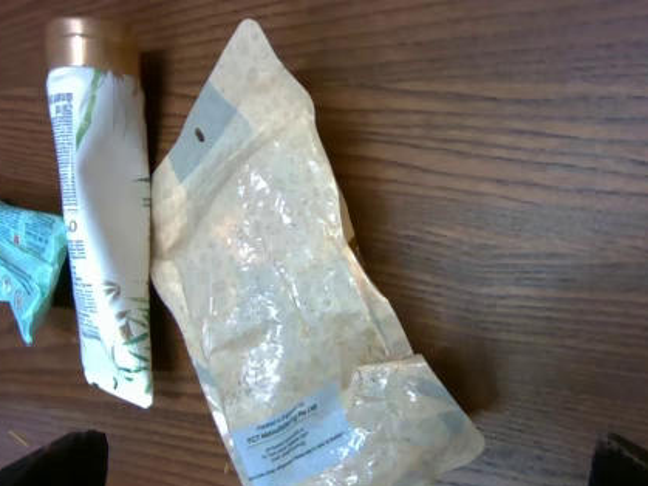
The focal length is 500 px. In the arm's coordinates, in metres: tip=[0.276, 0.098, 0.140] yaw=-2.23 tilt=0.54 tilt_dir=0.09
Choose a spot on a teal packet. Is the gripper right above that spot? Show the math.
Teal packet: at (2, 248)
Going straight down, the gripper lands at: (468, 339)
Gap right in the picture ≈ -0.299 m
Gap up in the picture ≈ 0.043 m
Picture right, in the arm's axes = (cos(yaw), sin(yaw)) = (cos(-2.23), sin(-2.23)) = (-0.612, -0.790)
Picture up, in the arm's axes = (-sin(yaw), cos(yaw)) = (0.790, -0.612)
Move = gap right × picture right + gap up × picture up = -0.299 × (-0.612, -0.790) + 0.043 × (0.790, -0.612) = (0.217, 0.210) m
Goal = tip + move = (0.276, 0.098) + (0.217, 0.210) = (0.493, 0.308) m
Distance to move = √(0.217² + 0.210²) = 0.302 m
Lined up (within 0.02 m)? 0.302 ≥ 0.02, so no
